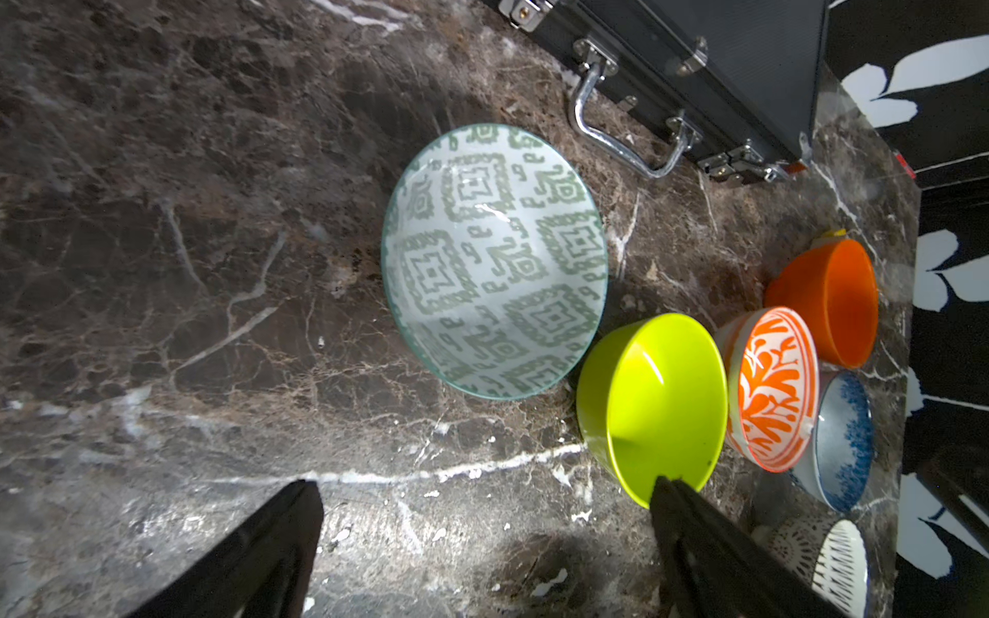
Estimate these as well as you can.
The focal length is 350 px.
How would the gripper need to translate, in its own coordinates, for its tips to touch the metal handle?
8 centimeters to the right, 11 centimeters up, 21 centimeters forward.
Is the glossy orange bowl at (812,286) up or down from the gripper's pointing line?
Down.
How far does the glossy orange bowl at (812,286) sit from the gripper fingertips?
36 centimeters.
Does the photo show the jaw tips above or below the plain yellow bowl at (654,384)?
Below.
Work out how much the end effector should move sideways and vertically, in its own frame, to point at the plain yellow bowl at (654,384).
13 centimeters to the right, 8 centimeters down.
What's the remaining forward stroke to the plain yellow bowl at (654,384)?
14 centimeters.
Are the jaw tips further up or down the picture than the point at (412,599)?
Up.
